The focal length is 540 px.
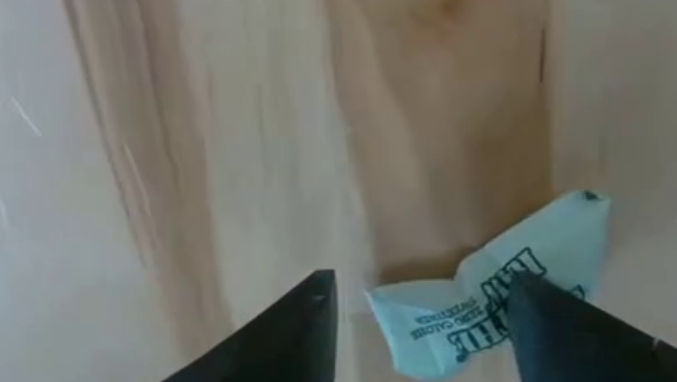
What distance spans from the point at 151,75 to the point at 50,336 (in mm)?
67

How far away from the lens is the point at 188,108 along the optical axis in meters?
0.10

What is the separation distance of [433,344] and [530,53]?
61mm

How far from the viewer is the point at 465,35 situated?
0.10 metres

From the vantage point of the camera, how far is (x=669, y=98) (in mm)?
97

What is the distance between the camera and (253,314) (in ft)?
0.40

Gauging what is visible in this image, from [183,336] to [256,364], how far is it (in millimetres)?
63

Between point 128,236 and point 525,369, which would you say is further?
point 128,236

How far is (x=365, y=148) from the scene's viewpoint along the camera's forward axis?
104mm

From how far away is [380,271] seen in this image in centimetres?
11.5

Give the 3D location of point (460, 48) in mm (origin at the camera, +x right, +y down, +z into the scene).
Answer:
(22, -26, 96)

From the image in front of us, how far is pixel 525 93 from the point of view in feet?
0.32

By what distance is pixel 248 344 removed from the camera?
2.88 inches

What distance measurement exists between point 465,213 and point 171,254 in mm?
62

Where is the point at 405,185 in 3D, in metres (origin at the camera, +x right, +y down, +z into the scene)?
(0.014, -0.001, 0.107)

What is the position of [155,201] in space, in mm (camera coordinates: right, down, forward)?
(-37, 2, 111)

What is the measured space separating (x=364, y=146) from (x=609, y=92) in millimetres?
47

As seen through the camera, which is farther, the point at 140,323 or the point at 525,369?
the point at 140,323

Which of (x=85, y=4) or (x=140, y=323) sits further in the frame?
(x=140, y=323)

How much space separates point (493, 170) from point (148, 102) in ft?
0.22

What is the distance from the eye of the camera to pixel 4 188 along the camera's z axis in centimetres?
11.1
